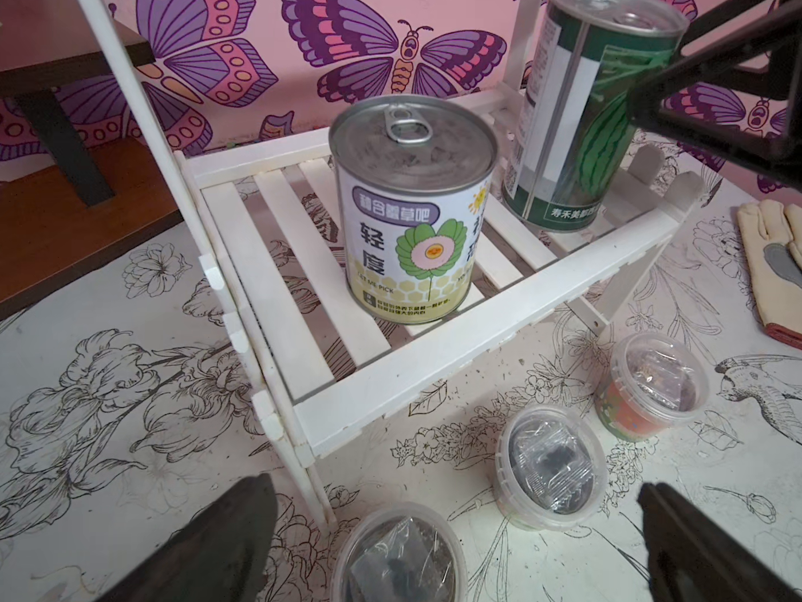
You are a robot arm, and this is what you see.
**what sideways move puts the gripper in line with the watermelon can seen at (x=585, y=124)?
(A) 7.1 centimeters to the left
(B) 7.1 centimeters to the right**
(B)

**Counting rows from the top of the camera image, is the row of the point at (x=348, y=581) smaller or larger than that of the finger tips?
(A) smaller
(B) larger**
(B)

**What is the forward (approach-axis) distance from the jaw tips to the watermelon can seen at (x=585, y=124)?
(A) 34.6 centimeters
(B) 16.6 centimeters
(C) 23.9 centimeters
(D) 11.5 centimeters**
(B)

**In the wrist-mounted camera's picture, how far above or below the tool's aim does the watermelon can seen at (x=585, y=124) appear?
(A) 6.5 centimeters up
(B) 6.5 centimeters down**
(A)

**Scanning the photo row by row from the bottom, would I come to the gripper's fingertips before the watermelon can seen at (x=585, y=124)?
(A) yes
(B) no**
(A)

